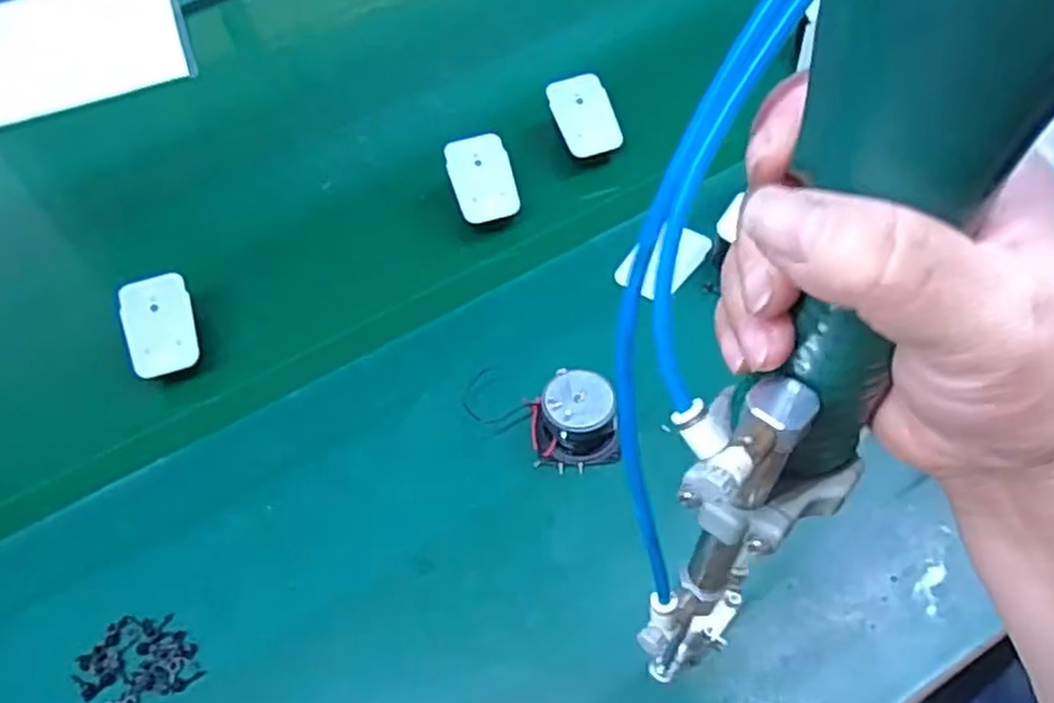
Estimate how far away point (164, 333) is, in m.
0.534
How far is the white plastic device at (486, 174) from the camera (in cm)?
59.5
